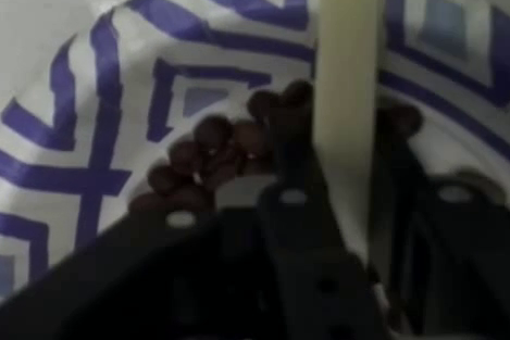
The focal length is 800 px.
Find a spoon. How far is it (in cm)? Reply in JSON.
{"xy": [350, 32], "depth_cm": 15.1}
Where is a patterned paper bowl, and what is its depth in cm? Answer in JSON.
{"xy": [100, 163], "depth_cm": 18.4}
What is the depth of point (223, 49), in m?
0.172
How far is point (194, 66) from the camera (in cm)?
17.5
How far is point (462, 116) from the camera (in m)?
0.171
